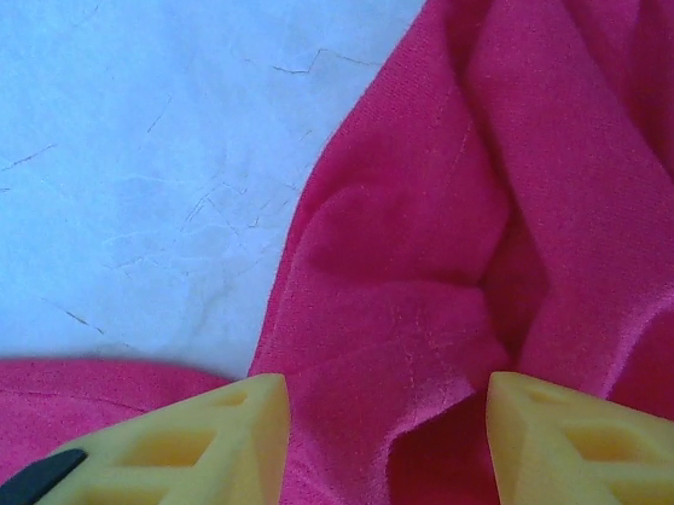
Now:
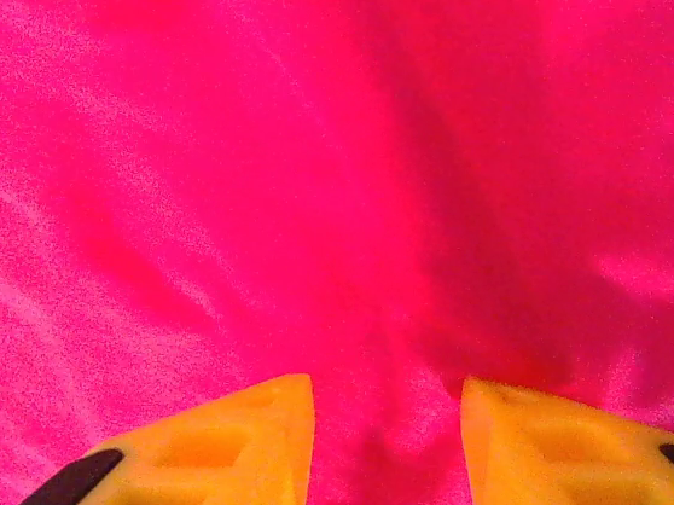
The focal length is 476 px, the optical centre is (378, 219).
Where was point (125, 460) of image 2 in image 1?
on the gripper
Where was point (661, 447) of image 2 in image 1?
on the gripper
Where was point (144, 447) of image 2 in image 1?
on the gripper
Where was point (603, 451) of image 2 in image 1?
on the gripper
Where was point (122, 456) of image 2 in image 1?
on the gripper
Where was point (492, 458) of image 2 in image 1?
on the gripper
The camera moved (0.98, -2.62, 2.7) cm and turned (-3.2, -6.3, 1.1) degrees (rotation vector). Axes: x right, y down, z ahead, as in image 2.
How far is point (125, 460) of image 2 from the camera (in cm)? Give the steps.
Match in image 1: it moves with the camera, so can't triangulate
Estimated depth: about 6.1 cm
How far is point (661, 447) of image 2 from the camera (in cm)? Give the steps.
Match in image 1: it moves with the camera, so can't triangulate
Estimated depth: about 6.2 cm
